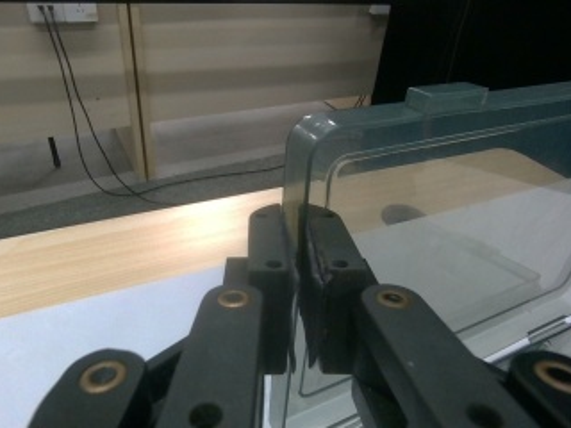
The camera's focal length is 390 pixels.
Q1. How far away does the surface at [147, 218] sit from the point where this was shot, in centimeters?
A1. 33.7

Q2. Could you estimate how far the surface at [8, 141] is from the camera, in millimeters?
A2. 1132

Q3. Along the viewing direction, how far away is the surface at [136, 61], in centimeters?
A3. 120.4

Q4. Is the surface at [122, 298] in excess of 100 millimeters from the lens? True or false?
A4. True.

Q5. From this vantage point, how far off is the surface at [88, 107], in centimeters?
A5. 119.7

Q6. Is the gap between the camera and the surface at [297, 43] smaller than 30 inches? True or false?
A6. False.

